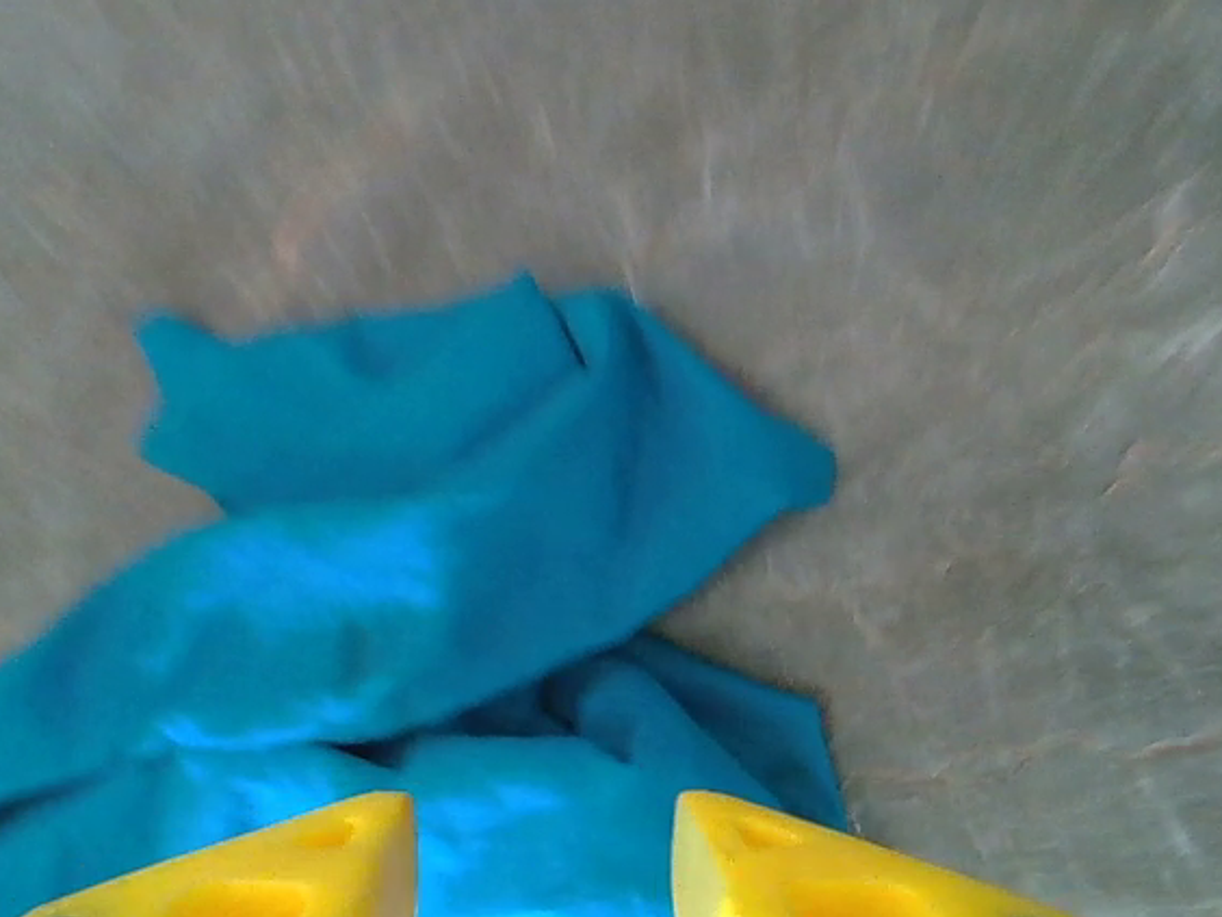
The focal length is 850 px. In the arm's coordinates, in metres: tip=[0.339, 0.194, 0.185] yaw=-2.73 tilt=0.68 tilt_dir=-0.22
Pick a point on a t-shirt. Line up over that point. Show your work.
T-shirt: pixel (425, 586)
Where the gripper would land: (880, 601)
Gap right in the image ≈ -0.110 m
Gap up in the image ≈ 0.003 m
Image right, in the arm's axes = (cos(yaw), sin(yaw)) = (cos(-2.73), sin(-2.73)) = (-0.916, -0.400)
Image up, in the arm's axes = (-sin(yaw), cos(yaw)) = (0.400, -0.916)
Move = gap right × image right + gap up × image up = -0.110 × (-0.916, -0.400) + 0.003 × (0.400, -0.916) = (0.102, 0.041) m
New position = tip + move = (0.339, 0.194) + (0.102, 0.041) = (0.441, 0.235) m
Distance to move = √(0.102² + 0.041²) = 0.110 m
Lined up before moving (within 0.02 m)? 0.110 ≥ 0.02, so no
